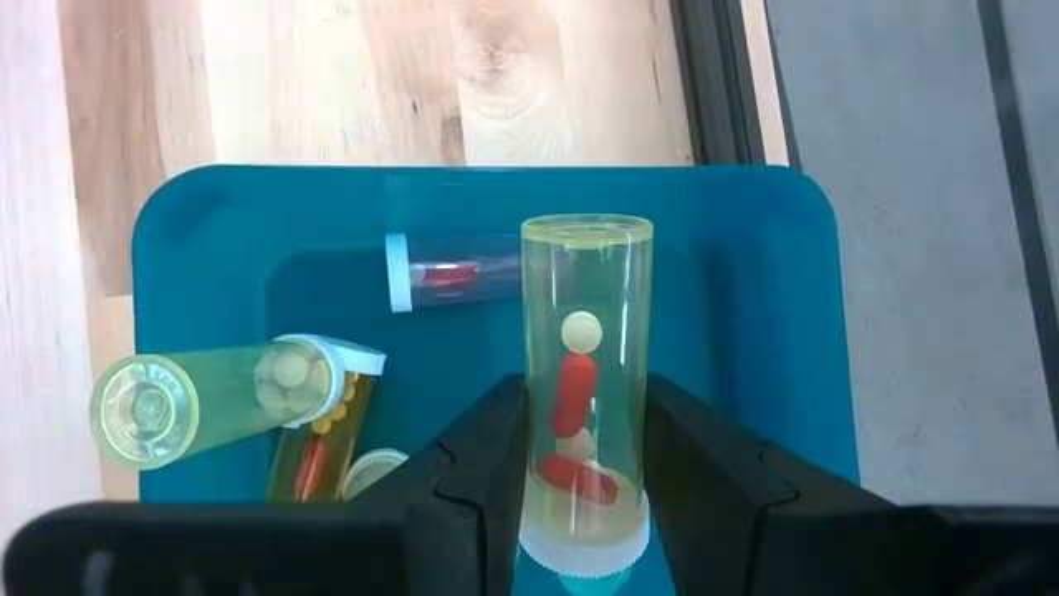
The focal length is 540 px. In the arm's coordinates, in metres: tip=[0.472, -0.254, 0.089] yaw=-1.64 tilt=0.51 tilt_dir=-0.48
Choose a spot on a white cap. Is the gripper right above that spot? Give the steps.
White cap: at (578, 555)
Going straight down, the gripper lands at: (582, 392)
Gap right in the picture ≈ -0.004 m
Gap up in the picture ≈ -0.027 m
Picture right, in the arm's axes = (cos(yaw), sin(yaw)) = (cos(-1.64), sin(-1.64)) = (-0.069, -0.998)
Picture up, in the arm's axes = (-sin(yaw), cos(yaw)) = (0.998, -0.069)
Move = gap right × picture right + gap up × picture up = -0.004 × (-0.069, -0.998) + (-0.027) × (0.998, -0.069) = (-0.027, 0.006) m
Goal = tip + move = (0.472, -0.254) + (-0.027, 0.006) = (0.445, -0.248) m
Length of the move = √((-0.027)² + 0.006²) = 0.028 m
Lined up (within 0.02 m)? 0.028 ≥ 0.02, so no
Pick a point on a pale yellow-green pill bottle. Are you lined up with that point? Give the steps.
Pale yellow-green pill bottle: at (583, 315)
Going straight down, the gripper lands at: (582, 392)
Gap right in the picture ≈ -0.007 m
Gap up in the picture ≈ 0.014 m
Picture right, in the arm's axes = (cos(yaw), sin(yaw)) = (cos(-1.64), sin(-1.64)) = (-0.069, -0.998)
Picture up, in the arm's axes = (-sin(yaw), cos(yaw)) = (0.998, -0.069)
Move = gap right × picture right + gap up × picture up = -0.007 × (-0.069, -0.998) + 0.014 × (0.998, -0.069) = (0.014, 0.006) m
Goal = tip + move = (0.472, -0.254) + (0.014, 0.006) = (0.486, -0.248) m
Length of the move = √(0.014² + 0.006²) = 0.015 m
Lined up (within 0.02 m)? 0.015 < 0.02, so yes
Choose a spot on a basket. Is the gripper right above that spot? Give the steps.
Basket: at (217, 216)
Going straight down, the gripper lands at: (582, 392)
Gap right in the picture ≈ -0.084 m
Gap up in the picture ≈ 0.042 m
Picture right, in the arm's axes = (cos(yaw), sin(yaw)) = (cos(-1.64), sin(-1.64)) = (-0.069, -0.998)
Picture up, in the arm's axes = (-sin(yaw), cos(yaw)) = (0.998, -0.069)
Move = gap right × picture right + gap up × picture up = -0.084 × (-0.069, -0.998) + 0.042 × (0.998, -0.069) = (0.048, 0.081) m
Goal = tip + move = (0.472, -0.254) + (0.048, 0.081) = (0.520, -0.173) m
Length of the move = √(0.048² + 0.081²) = 0.094 m
Lined up (within 0.02 m)? 0.094 ≥ 0.02, so no
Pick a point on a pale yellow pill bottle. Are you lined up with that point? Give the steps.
Pale yellow pill bottle: at (217, 398)
Going straight down, the gripper lands at: (582, 392)
Gap right in the picture ≈ -0.075 m
Gap up in the picture ≈ -0.002 m
Picture right, in the arm's axes = (cos(yaw), sin(yaw)) = (cos(-1.64), sin(-1.64)) = (-0.069, -0.998)
Picture up, in the arm's axes = (-sin(yaw), cos(yaw)) = (0.998, -0.069)
Move = gap right × picture right + gap up × picture up = -0.075 × (-0.069, -0.998) + (-0.002) × (0.998, -0.069) = (0.003, 0.075) m
Goal = tip + move = (0.472, -0.254) + (0.003, 0.075) = (0.475, -0.179) m
Length of the move = √(0.003² + 0.075²) = 0.075 m
Lined up (within 0.02 m)? 0.075 ≥ 0.02, so no
